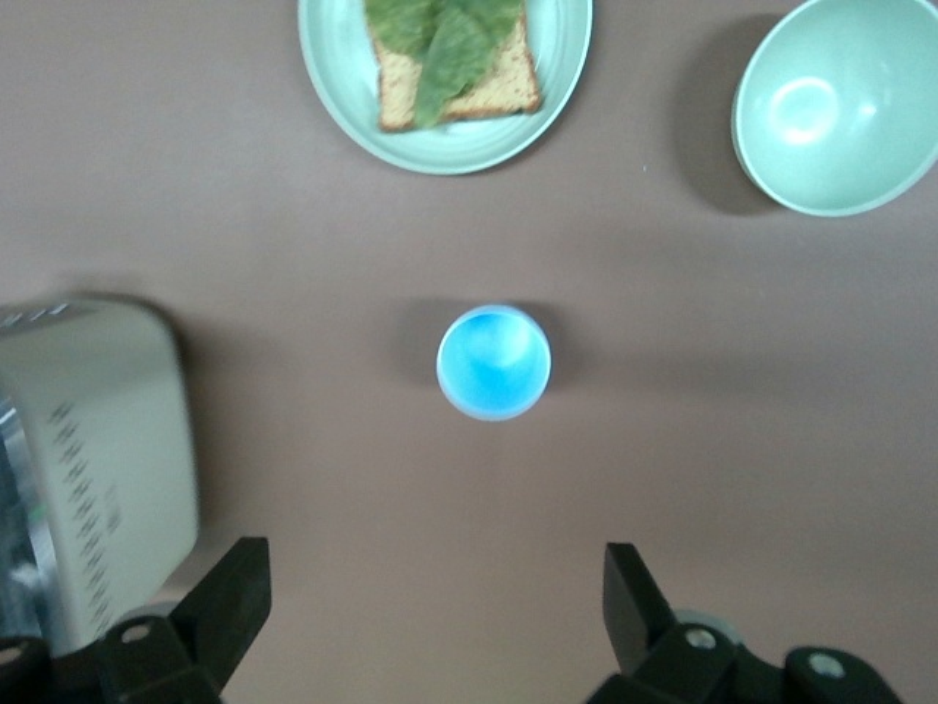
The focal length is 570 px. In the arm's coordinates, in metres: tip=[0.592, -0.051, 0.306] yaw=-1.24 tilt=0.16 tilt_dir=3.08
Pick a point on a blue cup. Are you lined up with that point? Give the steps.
Blue cup: pixel (493, 358)
Going straight down, the gripper lands at: (483, 346)
Offset right in the picture ≈ 0.007 m
Offset up in the picture ≈ -0.011 m
Picture right, in the arm's axes = (cos(yaw), sin(yaw)) = (cos(-1.24), sin(-1.24)) = (0.325, -0.946)
Picture up, in the arm's axes = (-sin(yaw), cos(yaw)) = (0.946, 0.325)
Move = offset right × picture right + offset up × picture up = 0.007 × (0.325, -0.946) + (-0.011) × (0.946, 0.325) = (-0.008, -0.010) m
New position = tip + move = (0.592, -0.051) + (-0.008, -0.010) = (0.584, -0.061) m
Length of the move = √((-0.008)² + (-0.010)²) = 0.013 m
Lined up (within 0.02 m)? 0.013 < 0.02, so yes
